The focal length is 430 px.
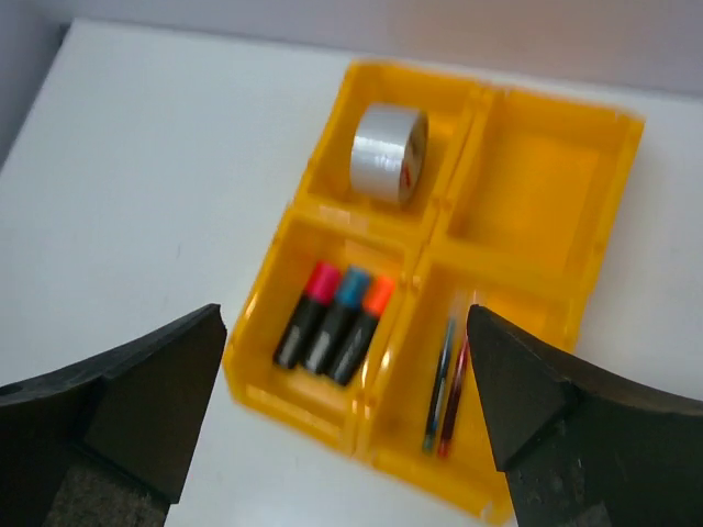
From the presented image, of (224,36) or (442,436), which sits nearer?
(442,436)

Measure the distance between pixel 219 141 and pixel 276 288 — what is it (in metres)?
0.227

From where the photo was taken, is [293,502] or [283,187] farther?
[283,187]

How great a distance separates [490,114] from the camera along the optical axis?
371mm

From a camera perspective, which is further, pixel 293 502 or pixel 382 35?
pixel 382 35

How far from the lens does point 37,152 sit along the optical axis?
0.554m

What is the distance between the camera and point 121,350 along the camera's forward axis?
0.100m

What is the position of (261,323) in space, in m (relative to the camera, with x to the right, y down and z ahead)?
(-0.083, 0.053, 0.361)

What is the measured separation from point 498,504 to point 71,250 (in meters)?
0.516

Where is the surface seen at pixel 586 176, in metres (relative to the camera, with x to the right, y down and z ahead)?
(0.205, -0.077, 0.390)

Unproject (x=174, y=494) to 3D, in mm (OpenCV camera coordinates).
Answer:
(-48, 61, 110)

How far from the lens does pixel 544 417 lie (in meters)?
0.087

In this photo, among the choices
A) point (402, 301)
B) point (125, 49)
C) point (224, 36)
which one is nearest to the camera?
point (402, 301)

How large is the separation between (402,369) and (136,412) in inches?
10.60

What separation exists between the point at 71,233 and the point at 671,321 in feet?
2.054

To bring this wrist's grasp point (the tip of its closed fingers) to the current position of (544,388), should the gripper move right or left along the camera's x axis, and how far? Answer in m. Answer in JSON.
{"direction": "right", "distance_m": 0.043}

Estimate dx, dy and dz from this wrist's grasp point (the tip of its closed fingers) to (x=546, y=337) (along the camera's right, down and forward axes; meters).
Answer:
(0.144, 0.039, 0.171)

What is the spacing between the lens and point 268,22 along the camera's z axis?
452mm

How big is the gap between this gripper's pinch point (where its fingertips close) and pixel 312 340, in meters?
0.258

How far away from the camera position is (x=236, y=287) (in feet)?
1.454

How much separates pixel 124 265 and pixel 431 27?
403 millimetres

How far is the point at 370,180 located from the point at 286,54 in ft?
0.751

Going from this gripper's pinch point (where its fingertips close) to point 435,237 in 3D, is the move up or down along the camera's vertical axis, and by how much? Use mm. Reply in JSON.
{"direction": "up", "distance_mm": 37}

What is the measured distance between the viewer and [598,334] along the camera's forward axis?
0.361 metres

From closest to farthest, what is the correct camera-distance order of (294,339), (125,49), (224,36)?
(294,339)
(224,36)
(125,49)

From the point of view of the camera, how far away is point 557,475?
0.266ft

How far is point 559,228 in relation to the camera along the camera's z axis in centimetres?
38.8
